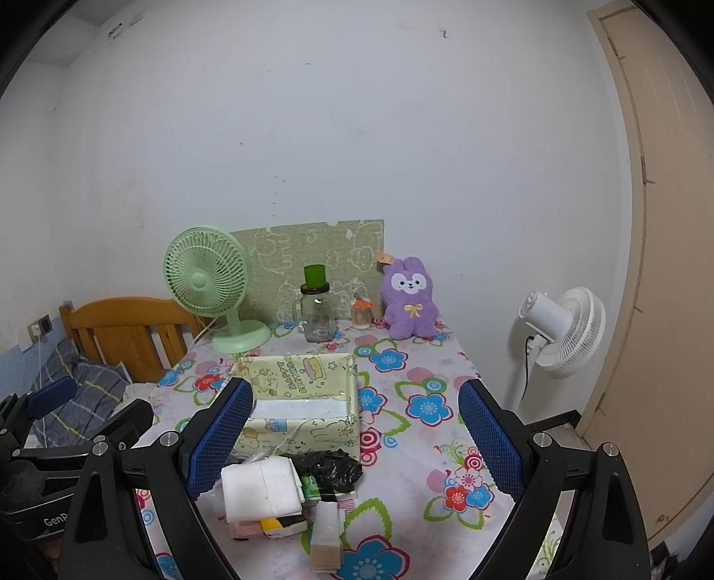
Operator: Say the depth of the spot at pixel (487, 523). Give it in centimeters.
Robot: Approx. 21.7 centimetres
Operator: How far does the spot at pixel (228, 170) lie from the point of view of this shot in centimeters?
Robot: Approx. 65.0 centimetres
Operator: What is the depth value of the spot at pixel (368, 534) in centimeters?
Robot: Approx. 23.0 centimetres
Operator: Find the depth of the spot at pixel (386, 494). Give it in centimeters.
Robot: Approx. 28.3 centimetres
Operator: Please identify which of the spot at pixel (322, 517) and the spot at pixel (504, 400) is nearest the camera.
Robot: The spot at pixel (322, 517)
Operator: Tell me the distance from the camera to the spot at pixel (139, 344). Give it in centimeters.
Robot: Approx. 80.9 centimetres
